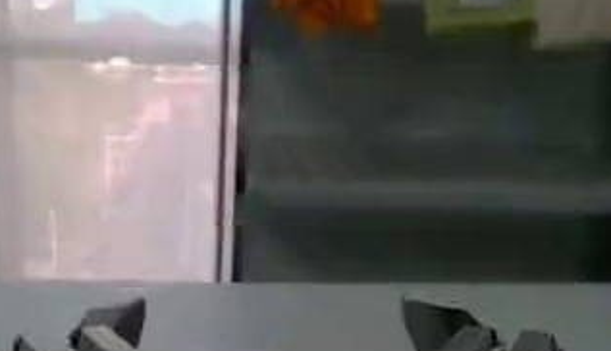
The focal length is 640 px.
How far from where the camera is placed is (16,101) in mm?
1611

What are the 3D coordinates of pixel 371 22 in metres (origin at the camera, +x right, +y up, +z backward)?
(0.106, 0.256, -1.070)

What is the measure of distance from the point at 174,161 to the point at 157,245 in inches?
9.75

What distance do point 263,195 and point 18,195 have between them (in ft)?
2.960

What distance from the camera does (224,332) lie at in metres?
0.498

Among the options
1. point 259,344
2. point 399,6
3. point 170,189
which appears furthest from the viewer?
point 170,189

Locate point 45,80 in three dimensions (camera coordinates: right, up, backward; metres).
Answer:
(-0.687, 0.252, -1.607)

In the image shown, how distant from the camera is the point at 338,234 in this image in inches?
61.29

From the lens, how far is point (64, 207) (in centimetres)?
169.3

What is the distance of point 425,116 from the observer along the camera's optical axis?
154.2 centimetres

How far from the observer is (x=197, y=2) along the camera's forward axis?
5.216 feet

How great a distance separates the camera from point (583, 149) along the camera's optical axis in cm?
157.7

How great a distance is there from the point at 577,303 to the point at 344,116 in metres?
0.953

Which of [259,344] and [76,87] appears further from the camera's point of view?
[76,87]

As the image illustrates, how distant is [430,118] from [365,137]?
16.4 centimetres

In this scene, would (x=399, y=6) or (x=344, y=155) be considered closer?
(x=399, y=6)

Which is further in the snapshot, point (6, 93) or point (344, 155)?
point (6, 93)

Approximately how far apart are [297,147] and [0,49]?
0.839 meters

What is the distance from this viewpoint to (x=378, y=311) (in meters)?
0.559

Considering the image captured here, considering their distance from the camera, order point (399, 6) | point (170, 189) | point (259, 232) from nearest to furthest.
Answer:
point (399, 6), point (259, 232), point (170, 189)

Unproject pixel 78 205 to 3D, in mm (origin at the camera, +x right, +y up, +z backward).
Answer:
(-627, -82, -1695)

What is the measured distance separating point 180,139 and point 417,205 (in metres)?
0.759

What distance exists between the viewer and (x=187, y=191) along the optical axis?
1.710 metres
